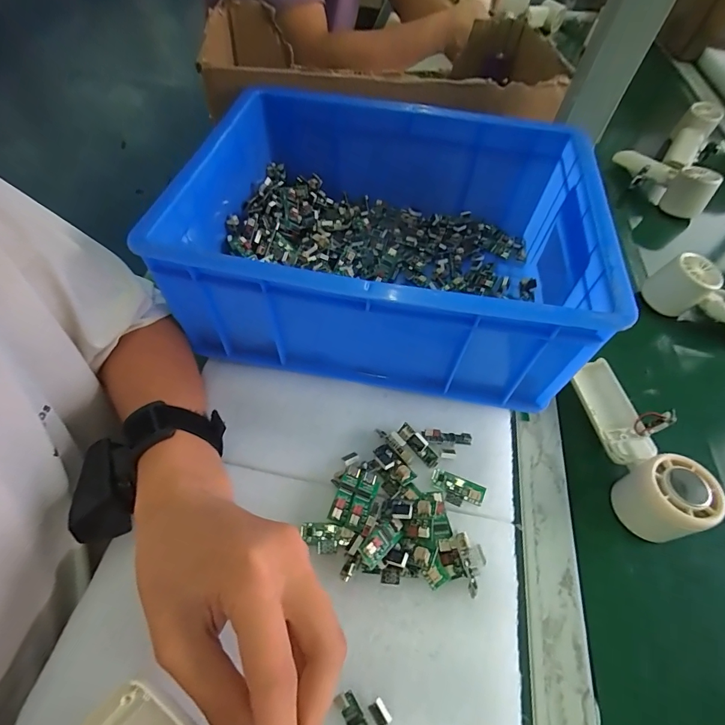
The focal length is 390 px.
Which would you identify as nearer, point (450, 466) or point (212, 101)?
point (450, 466)

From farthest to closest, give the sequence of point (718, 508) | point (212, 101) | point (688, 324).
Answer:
1. point (688, 324)
2. point (212, 101)
3. point (718, 508)

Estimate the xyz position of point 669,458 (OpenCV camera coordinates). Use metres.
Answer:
(0.242, 0.076, 0.310)

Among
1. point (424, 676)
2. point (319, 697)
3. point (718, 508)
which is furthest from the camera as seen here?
point (718, 508)

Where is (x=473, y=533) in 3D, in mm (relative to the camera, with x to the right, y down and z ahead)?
(79, 121, 278)

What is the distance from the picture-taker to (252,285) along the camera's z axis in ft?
0.896

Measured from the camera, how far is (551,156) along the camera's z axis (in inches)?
15.51

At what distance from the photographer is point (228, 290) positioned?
282mm

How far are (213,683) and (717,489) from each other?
0.355 m

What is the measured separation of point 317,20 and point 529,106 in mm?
503

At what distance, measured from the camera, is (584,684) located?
0.263 m

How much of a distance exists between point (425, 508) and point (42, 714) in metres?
0.249

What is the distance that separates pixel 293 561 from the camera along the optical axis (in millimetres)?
180

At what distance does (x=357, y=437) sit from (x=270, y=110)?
0.349 metres

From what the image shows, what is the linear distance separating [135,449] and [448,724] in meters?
0.244

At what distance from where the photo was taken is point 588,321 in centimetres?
23.8

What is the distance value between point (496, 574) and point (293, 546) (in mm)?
157

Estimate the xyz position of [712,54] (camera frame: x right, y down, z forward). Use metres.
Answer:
(0.830, -0.731, 0.932)

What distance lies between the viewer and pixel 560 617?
0.284m

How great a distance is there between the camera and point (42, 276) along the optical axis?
9.35 inches

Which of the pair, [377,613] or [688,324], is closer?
[377,613]

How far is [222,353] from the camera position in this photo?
35.6 cm

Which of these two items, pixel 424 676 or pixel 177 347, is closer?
pixel 424 676
